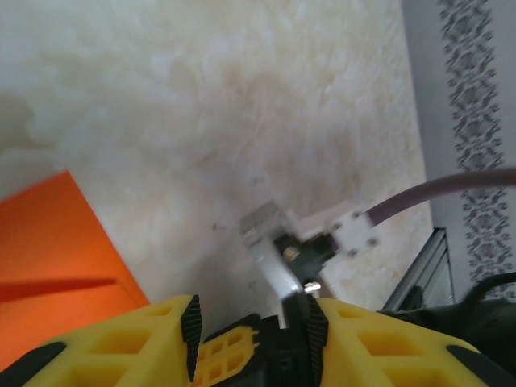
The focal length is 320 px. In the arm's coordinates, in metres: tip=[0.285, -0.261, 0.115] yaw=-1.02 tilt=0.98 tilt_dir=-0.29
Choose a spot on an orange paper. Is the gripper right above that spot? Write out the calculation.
Orange paper: at (56, 258)
Spot straight below the gripper: (109, 279)
Offset right in the image ≈ -0.025 m
Offset up in the image ≈ 0.011 m
Image right, in the arm's axes = (cos(yaw), sin(yaw)) = (cos(-1.02), sin(-1.02)) = (0.523, -0.852)
Image up, in the arm's axes = (-sin(yaw), cos(yaw)) = (0.852, 0.523)
Move = offset right · image right + offset up · image up = -0.025 · (0.523, -0.852) + 0.011 · (0.852, 0.523) = (-0.004, 0.027) m
Target = tip + move = (0.285, -0.261) + (-0.004, 0.027) = (0.281, -0.234) m
Distance to move = √((-0.004)² + 0.027²) = 0.027 m
Lined up (within 0.02 m)? 0.027 ≥ 0.02, so no
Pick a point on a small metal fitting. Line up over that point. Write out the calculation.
Small metal fitting: at (270, 242)
Spot straight below the gripper: (109, 279)
Offset right in the image ≈ 0.039 m
Offset up in the image ≈ 0.019 m
Image right, in the arm's axes = (cos(yaw), sin(yaw)) = (cos(-1.02), sin(-1.02)) = (0.523, -0.852)
Image up, in the arm's axes = (-sin(yaw), cos(yaw)) = (0.852, 0.523)
Move = offset right · image right + offset up · image up = 0.039 · (0.523, -0.852) + 0.019 · (0.852, 0.523) = (0.037, -0.023) m
Target = tip + move = (0.285, -0.261) + (0.037, -0.023) = (0.322, -0.284) m
Distance to move = √(0.037² + (-0.023)²) = 0.044 m
Already lined up (within 0.02 m)? 0.044 ≥ 0.02, so no
